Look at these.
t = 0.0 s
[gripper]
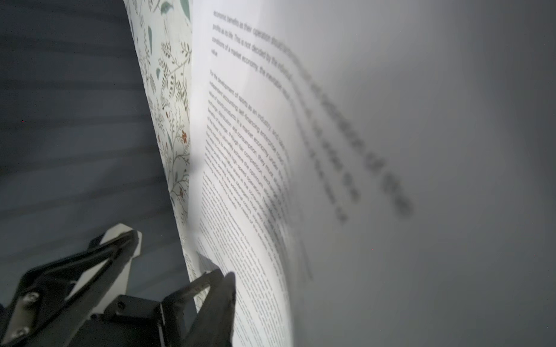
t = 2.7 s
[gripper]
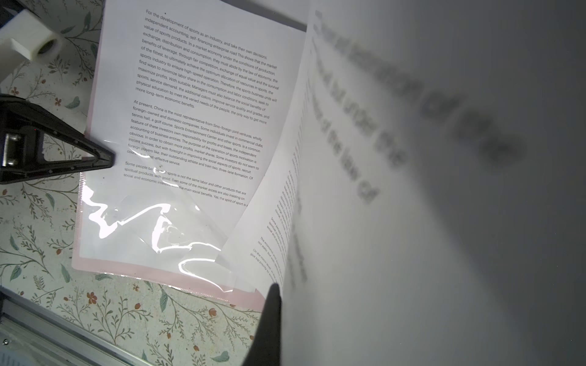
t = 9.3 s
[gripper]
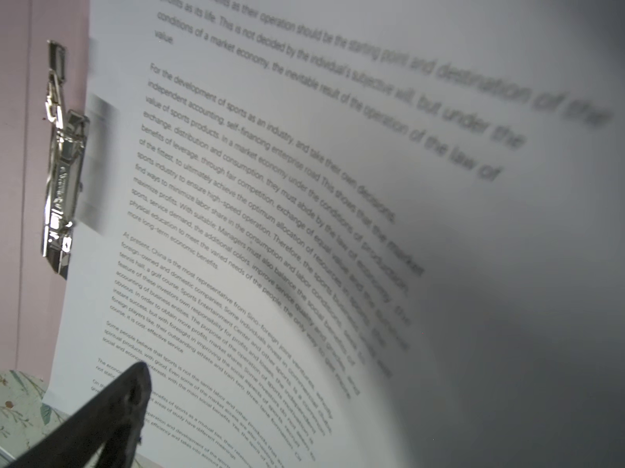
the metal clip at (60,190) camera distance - 0.130 metres
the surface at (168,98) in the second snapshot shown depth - 0.240 metres
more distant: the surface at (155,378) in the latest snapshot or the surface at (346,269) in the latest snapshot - the surface at (155,378) in the latest snapshot
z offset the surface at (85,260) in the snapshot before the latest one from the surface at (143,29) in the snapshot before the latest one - 0.052 metres
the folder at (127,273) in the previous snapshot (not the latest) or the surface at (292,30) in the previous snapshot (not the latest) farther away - the folder at (127,273) in the previous snapshot (not the latest)
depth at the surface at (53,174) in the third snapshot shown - 0.127 metres
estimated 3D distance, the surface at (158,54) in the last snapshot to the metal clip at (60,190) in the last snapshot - 0.092 metres
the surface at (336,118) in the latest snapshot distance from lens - 0.105 metres
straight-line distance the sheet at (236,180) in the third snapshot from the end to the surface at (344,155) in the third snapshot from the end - 0.084 metres
